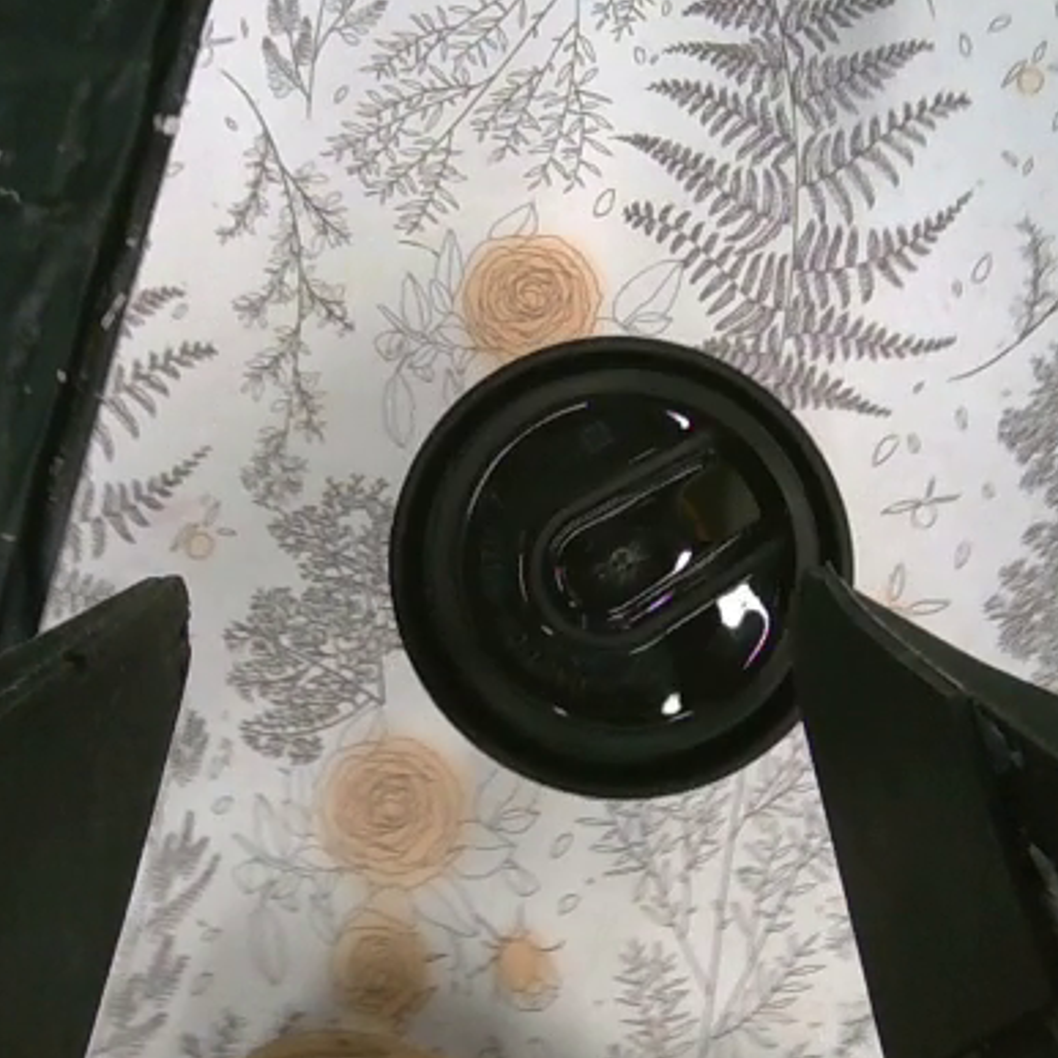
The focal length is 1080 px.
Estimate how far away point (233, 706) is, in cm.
29.8
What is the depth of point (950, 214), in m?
0.31
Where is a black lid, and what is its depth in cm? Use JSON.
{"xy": [616, 515], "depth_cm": 19.6}
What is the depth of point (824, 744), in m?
0.14
